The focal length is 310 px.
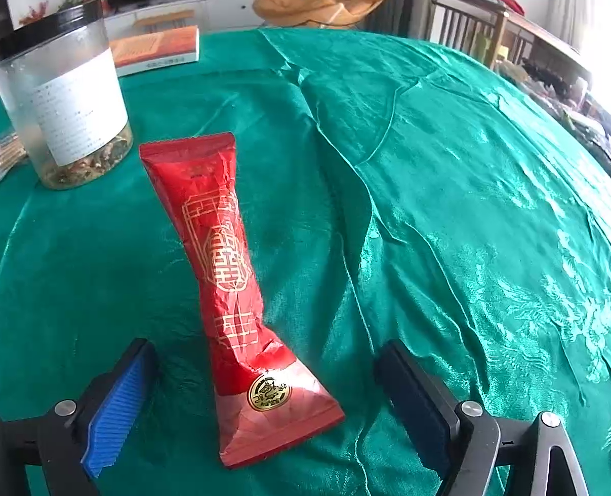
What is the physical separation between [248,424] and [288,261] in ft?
0.251

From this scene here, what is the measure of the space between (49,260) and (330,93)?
0.840ft

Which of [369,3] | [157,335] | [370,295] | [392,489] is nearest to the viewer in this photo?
[392,489]

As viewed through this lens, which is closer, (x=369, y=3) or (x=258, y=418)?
(x=258, y=418)

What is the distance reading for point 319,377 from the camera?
0.360 feet

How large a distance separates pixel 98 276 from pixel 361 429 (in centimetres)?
13.6

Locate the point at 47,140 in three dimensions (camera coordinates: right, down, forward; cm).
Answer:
(-15.5, -6.9, 13.5)

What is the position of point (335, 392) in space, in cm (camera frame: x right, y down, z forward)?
(1.2, 5.3, 10.7)

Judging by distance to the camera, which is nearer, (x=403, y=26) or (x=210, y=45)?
(x=210, y=45)

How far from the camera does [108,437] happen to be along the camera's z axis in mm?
60

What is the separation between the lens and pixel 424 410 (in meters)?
0.076

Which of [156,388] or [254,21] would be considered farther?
[254,21]

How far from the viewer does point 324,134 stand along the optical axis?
0.213 meters

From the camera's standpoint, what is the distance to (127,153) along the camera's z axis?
0.628ft

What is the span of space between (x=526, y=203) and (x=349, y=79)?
212 mm

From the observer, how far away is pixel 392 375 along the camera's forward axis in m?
0.097

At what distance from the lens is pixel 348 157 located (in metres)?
0.199

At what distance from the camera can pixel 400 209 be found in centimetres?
17.2

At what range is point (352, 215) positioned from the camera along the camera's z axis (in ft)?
0.525

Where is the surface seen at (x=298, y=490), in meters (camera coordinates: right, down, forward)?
(0.001, 0.082, 0.083)

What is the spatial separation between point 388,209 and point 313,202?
43 millimetres

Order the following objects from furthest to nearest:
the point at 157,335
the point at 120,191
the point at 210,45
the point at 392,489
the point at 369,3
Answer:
1. the point at 369,3
2. the point at 210,45
3. the point at 120,191
4. the point at 157,335
5. the point at 392,489

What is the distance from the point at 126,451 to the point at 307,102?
26.4 centimetres
